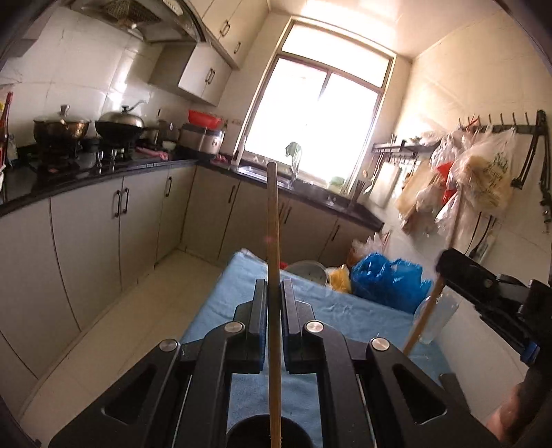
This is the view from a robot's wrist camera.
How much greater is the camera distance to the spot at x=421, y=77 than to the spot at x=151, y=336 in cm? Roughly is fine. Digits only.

29

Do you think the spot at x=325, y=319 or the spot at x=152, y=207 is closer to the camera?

spot at x=325, y=319

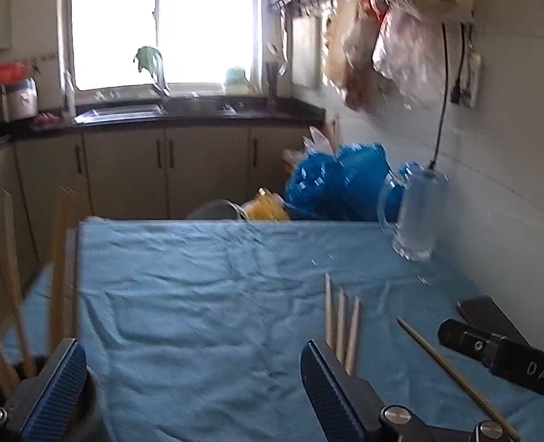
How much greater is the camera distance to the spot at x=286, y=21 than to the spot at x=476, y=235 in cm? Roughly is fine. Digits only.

98

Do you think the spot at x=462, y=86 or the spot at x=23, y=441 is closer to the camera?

spot at x=23, y=441

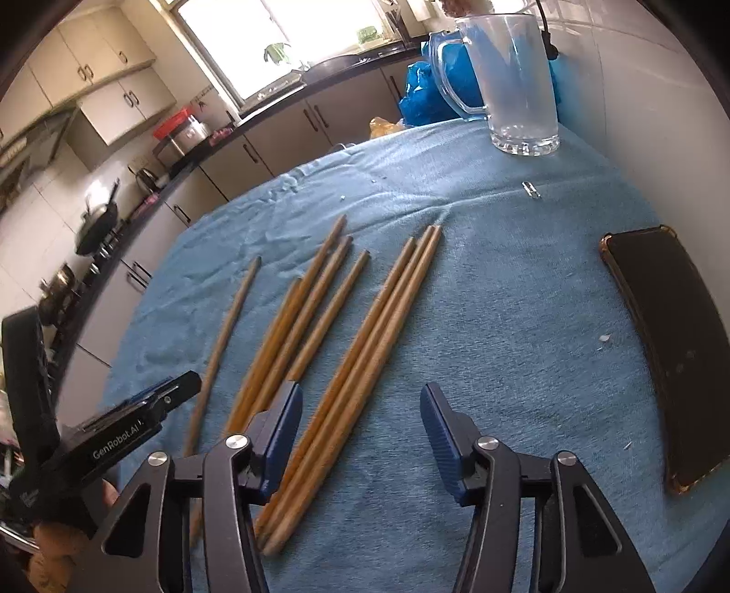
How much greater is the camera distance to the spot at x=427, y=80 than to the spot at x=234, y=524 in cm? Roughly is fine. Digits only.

35

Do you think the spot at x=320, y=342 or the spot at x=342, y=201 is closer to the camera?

spot at x=320, y=342

